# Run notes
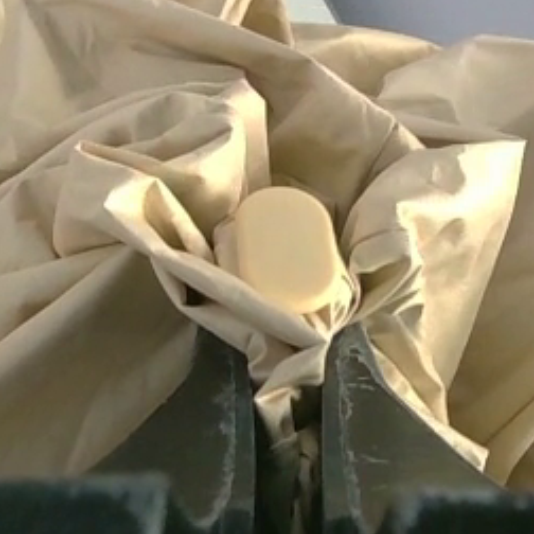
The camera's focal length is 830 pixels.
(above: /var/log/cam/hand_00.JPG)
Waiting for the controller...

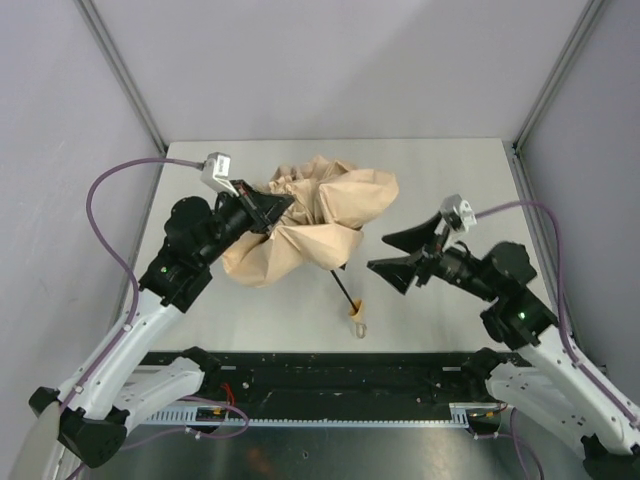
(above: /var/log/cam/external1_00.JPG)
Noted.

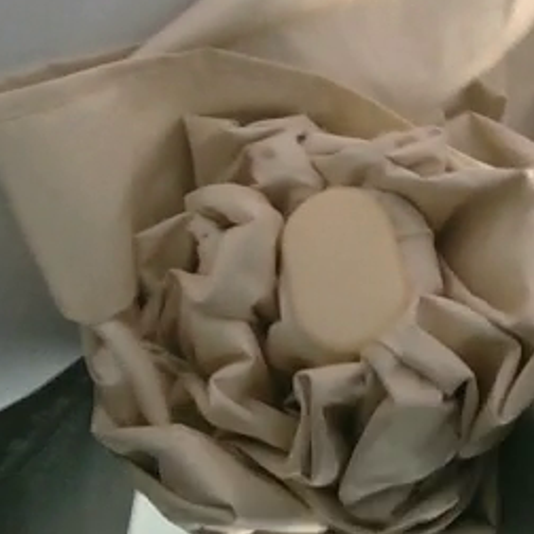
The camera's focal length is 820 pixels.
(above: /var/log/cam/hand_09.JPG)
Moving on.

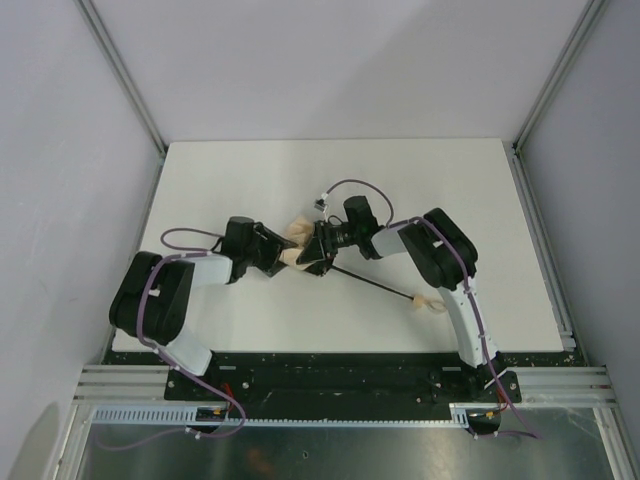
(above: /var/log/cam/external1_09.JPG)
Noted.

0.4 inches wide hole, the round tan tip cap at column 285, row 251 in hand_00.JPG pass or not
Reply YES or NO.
NO

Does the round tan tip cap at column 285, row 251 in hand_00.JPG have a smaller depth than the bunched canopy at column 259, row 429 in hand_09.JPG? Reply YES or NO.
NO

